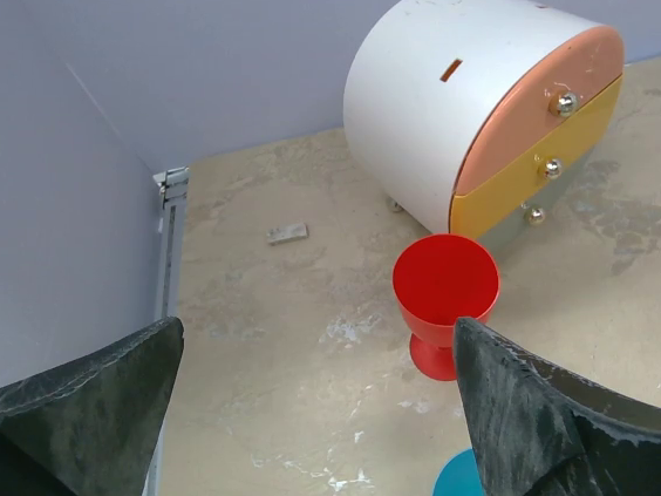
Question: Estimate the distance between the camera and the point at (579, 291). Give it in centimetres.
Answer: 50.0 centimetres

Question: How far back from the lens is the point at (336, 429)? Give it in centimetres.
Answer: 47.5 centimetres

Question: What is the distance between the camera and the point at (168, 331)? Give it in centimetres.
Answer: 13.6 centimetres

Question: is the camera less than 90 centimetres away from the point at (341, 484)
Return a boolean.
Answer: True

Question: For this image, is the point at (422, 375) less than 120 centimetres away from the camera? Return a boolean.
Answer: True

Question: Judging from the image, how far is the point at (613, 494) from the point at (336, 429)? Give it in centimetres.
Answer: 44.1 centimetres

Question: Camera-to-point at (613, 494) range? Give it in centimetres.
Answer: 6.3 centimetres

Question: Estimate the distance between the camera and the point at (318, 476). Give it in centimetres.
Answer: 45.3 centimetres

